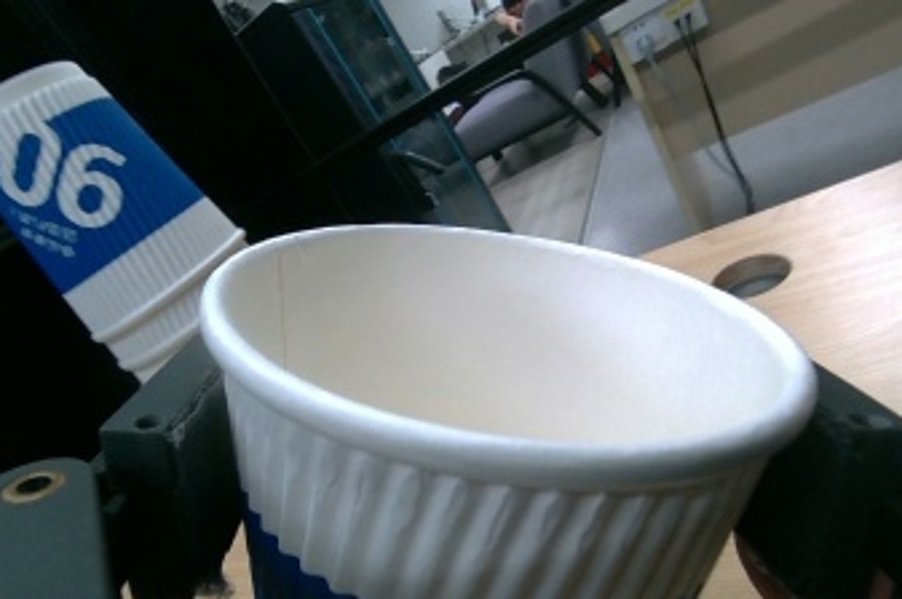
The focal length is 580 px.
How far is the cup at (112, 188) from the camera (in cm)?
22.4
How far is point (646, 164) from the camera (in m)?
2.434
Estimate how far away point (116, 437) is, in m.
0.067
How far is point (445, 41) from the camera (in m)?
4.233
